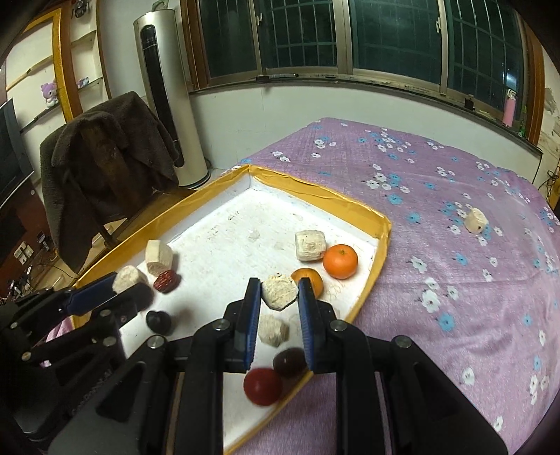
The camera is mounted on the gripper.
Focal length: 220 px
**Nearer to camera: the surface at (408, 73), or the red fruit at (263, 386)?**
The red fruit at (263, 386).

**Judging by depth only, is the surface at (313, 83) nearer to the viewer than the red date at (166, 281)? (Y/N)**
N.

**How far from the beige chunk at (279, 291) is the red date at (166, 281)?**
~14.2 centimeters.

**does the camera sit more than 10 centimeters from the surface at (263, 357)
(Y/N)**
Y.

